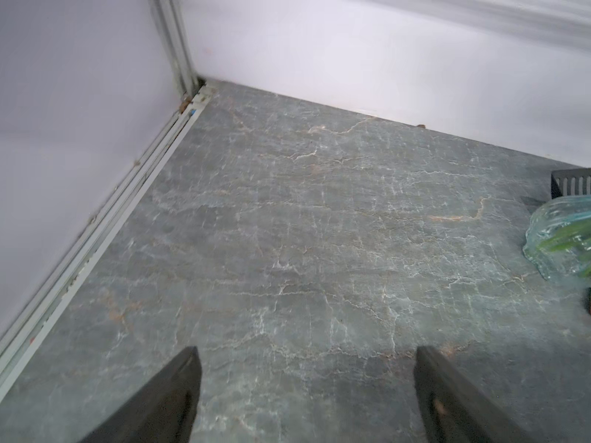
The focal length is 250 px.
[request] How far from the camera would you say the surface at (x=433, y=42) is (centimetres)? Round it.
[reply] 37 centimetres
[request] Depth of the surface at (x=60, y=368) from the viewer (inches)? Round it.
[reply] 10 inches
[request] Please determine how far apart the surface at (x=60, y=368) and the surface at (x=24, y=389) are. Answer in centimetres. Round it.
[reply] 3 centimetres
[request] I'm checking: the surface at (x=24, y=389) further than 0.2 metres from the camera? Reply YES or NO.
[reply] YES
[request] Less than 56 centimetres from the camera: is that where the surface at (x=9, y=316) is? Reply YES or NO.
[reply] YES
